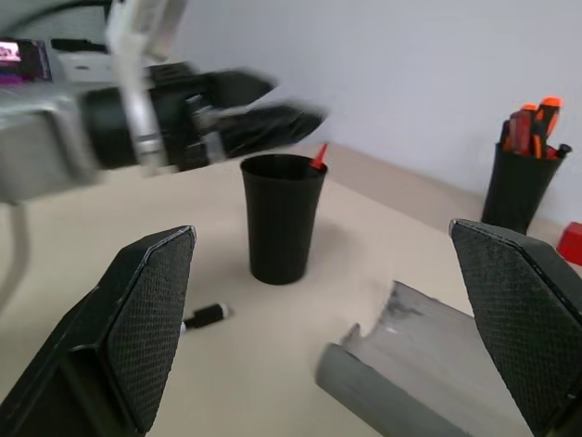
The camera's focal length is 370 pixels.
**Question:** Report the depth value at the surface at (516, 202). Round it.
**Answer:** 0.48 m

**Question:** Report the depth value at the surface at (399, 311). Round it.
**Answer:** 0.32 m

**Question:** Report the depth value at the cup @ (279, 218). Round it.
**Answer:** 0.32 m

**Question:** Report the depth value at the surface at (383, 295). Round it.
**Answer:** 0.36 m

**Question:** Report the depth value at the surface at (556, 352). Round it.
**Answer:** 0.06 m

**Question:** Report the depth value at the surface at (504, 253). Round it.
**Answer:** 0.08 m

